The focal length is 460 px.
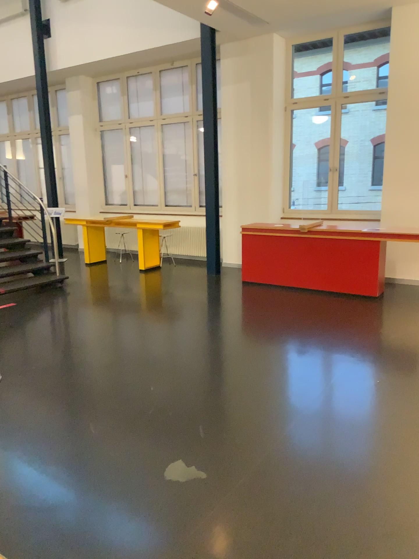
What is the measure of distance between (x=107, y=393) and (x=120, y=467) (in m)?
0.97

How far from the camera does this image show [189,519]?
2.18 meters

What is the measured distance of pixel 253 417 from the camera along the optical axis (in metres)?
3.10

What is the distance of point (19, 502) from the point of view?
7.58 feet

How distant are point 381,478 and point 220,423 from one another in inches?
40.4

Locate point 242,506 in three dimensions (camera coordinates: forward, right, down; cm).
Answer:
(225, 16, 113)

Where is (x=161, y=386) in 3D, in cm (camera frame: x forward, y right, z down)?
(359, -36, 88)

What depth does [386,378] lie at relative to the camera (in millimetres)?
3621

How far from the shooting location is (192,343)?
4496 mm

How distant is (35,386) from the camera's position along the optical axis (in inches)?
142

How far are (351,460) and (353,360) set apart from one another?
1.50 m

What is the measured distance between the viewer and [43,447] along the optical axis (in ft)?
9.13

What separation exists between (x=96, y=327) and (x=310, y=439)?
2878mm

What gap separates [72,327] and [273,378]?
2384 mm

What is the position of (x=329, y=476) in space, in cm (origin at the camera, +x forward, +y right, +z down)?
(246, 64, 108)

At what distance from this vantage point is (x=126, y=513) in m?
2.23

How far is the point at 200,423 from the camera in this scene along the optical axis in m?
3.03
